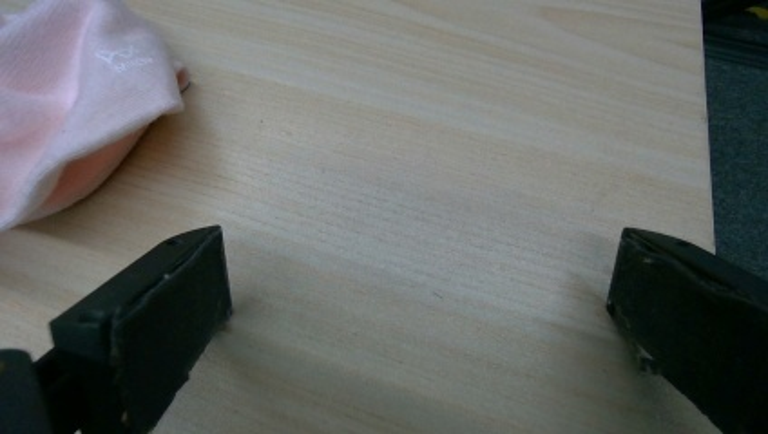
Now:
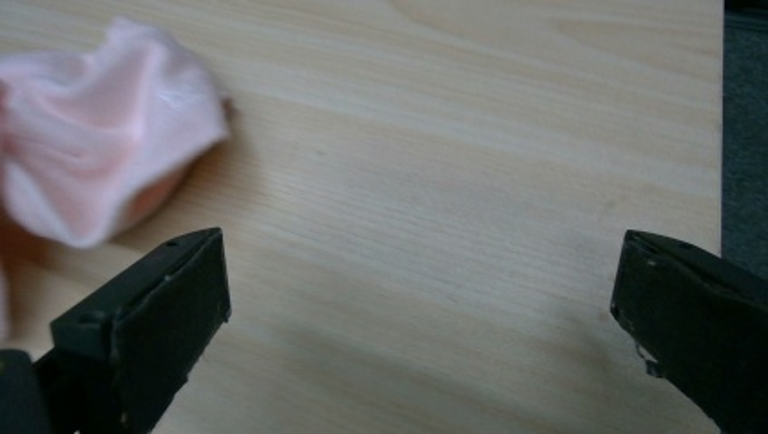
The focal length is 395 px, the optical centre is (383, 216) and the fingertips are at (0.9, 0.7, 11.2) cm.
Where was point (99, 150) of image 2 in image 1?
[17, 118]
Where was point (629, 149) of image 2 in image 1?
[619, 137]
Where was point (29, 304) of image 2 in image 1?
out of view
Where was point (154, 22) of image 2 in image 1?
out of view
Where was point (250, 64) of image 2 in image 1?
[210, 35]
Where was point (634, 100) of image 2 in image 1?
[622, 89]
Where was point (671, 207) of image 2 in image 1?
[663, 197]
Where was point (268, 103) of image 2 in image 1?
[230, 79]
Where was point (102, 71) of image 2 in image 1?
[25, 25]
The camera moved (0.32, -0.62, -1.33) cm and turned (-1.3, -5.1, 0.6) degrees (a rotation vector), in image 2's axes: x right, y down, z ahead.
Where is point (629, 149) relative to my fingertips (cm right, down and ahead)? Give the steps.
In image 1: (619, 137)
Lens distortion: small
Corrected for the turn = (619, 137) rotated by (1.3, 5.1, -0.6) degrees = (670, 120)
Disparity in x = 670 - 629 = 41 px
Pixels from centre = 670 - 383 = 287 px
Depth = (focal length × move right - pixels from centre × move ahead) / disparity = (395 × 0.32 - 287 × (-1.33)) / 41 = (126.4 - (-381.71)) / 41 = 508.11 / 41 = 12.4 cm
Right of the camera = (x - centre x) × depth / focal length = (629 - 383) × 12.4 / 395 = 7.7 cm
Down from the camera = (y - centre y) × depth / focal length = (149 - 216) × 12.4 / 395 = -2.1 cm
Offset = (right, down, depth) - fingertips = (7.7, -2.1, 12.4) - (0.9, 0.7, 11.2) = (6.8, -2.8, 1.2) cm
If I closed now, would that point be between the fingertips? no
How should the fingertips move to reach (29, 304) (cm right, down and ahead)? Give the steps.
In image 1: out of view, so can't triangulate
Depth by eye ≈ 12.1 cm
Right of the camera = (x - centre x) × depth / focal length = (29 - 383) × 12.1 / 395 = -10.8 cm
Down from the camera = (y - centre y) × depth / focal length = (304 - 216) × 12.1 / 395 = 2.7 cm
Offset = (right, down, depth) - fingertips = (-10.8, 2.7, 12.1) - (0.9, 0.7, 11.2) = (-11.7, 2.0, 0.9) cm
If I closed now, would that point be between the fingertips? no
